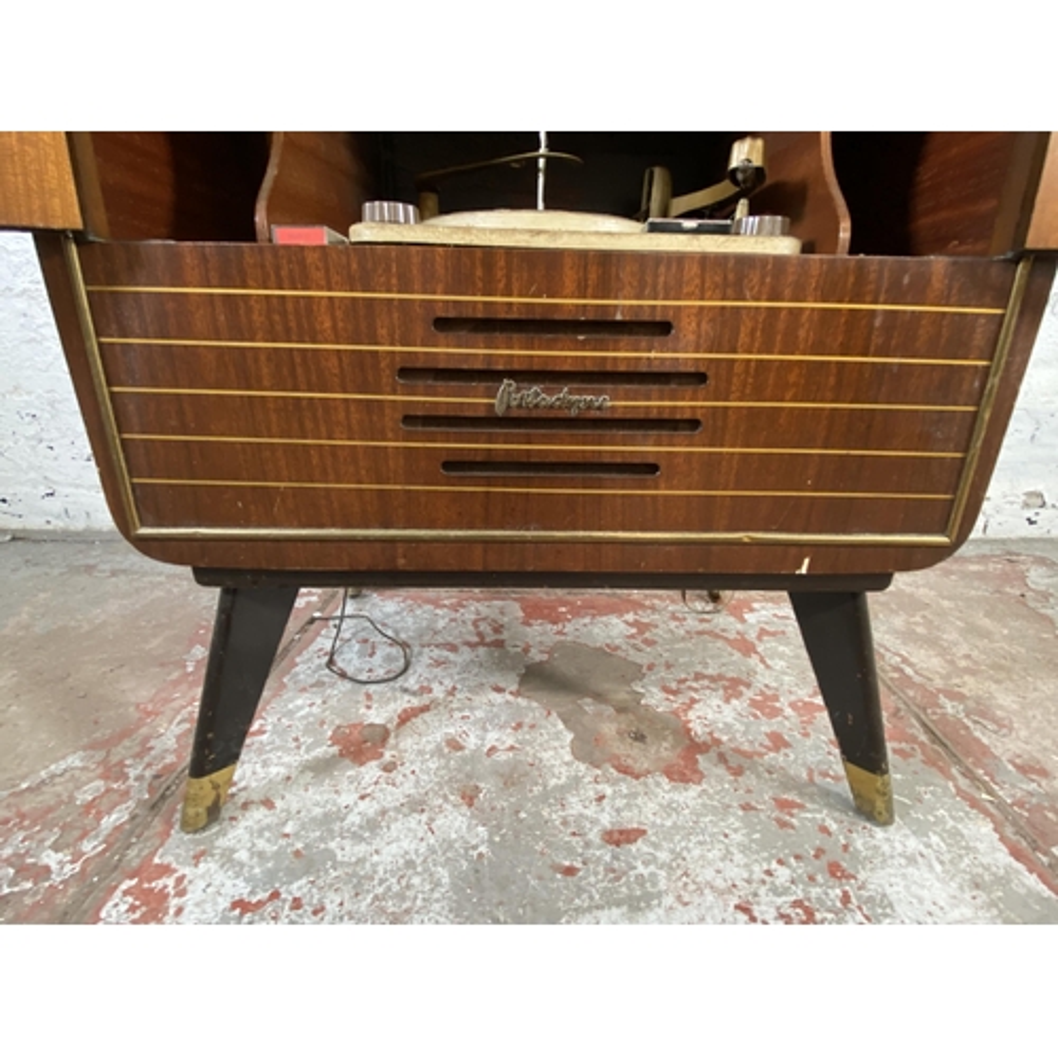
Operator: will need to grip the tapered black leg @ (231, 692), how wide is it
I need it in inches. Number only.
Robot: 2.3
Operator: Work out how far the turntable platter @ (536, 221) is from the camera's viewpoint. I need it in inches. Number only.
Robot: 25.5
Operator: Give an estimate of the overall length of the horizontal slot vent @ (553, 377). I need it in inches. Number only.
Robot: 10.3
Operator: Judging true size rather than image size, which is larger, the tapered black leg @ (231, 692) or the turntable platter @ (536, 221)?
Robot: tapered black leg
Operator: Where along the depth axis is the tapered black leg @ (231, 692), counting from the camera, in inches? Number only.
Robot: 27.4
